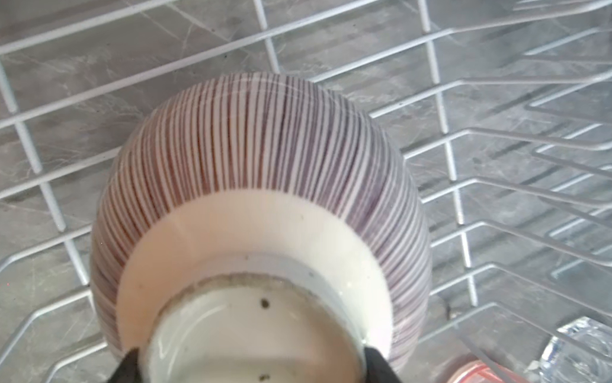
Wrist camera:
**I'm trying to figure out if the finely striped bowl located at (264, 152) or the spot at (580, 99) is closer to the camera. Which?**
finely striped bowl located at (264, 152)

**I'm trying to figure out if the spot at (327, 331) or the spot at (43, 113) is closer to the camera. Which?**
spot at (327, 331)

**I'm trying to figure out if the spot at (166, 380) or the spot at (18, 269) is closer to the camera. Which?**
spot at (166, 380)

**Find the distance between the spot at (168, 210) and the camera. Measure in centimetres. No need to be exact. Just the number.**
10

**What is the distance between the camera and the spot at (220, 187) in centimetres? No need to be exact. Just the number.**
9

